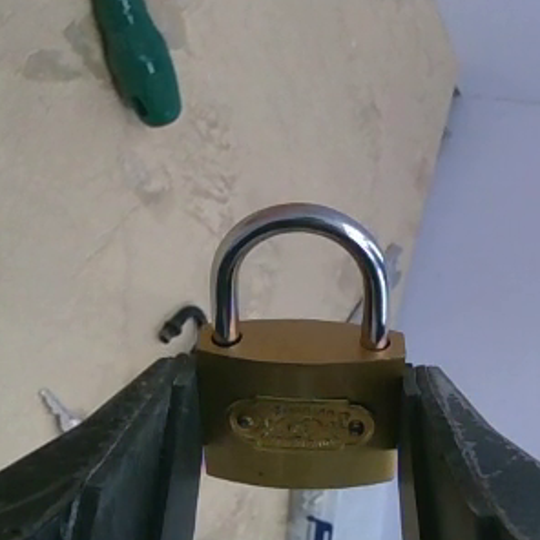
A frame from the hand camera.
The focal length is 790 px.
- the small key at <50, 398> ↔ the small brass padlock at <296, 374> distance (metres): 0.272
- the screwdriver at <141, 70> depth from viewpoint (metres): 0.359
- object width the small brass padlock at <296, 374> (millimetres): 36
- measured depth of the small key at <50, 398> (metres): 0.366
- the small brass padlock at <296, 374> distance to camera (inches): 5.2
